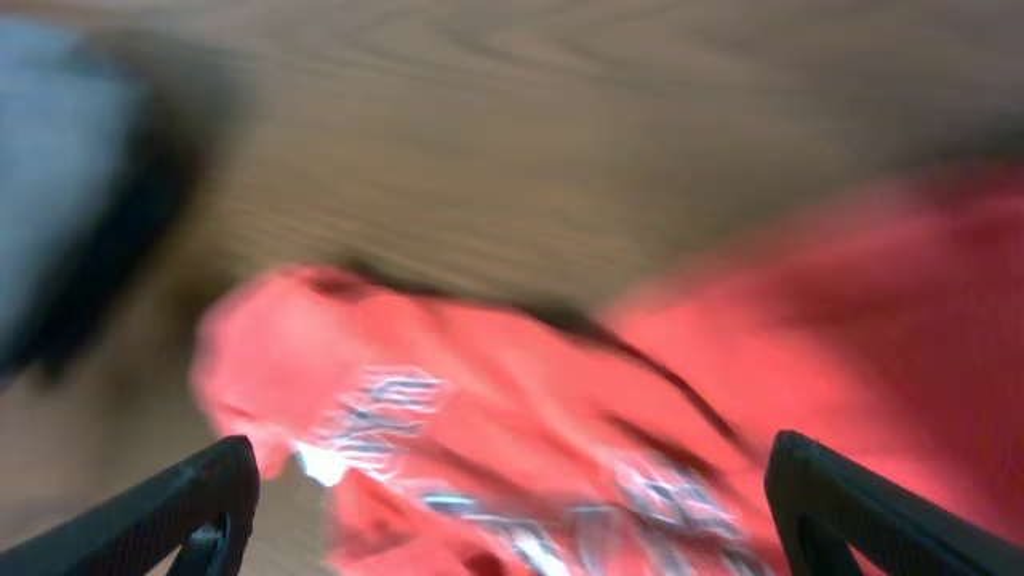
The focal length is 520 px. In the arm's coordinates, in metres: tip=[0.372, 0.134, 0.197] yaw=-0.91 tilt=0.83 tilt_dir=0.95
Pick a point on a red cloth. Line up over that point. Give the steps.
Red cloth: pixel (535, 456)
Going straight down, the gripper lands at: (621, 479)
Gap right in the image: about -0.047 m
Gap up in the image: about 0.011 m
Image right, in the arm's axes = (cos(yaw), sin(yaw)) = (cos(-0.91), sin(-0.91)) = (0.614, -0.790)
Image up, in the arm's axes = (-sin(yaw), cos(yaw)) = (0.790, 0.614)
Move = gap right * image right + gap up * image up = -0.047 * (0.614, -0.790) + 0.011 * (0.790, 0.614) = (-0.020, 0.044) m
New position = tip + move = (0.372, 0.134) + (-0.020, 0.044) = (0.352, 0.178) m
Distance to move = sqrt((-0.020)^2 + 0.044^2) = 0.048 m
Lined up to begin with (within 0.02 m)? 0.048 >= 0.02, so no
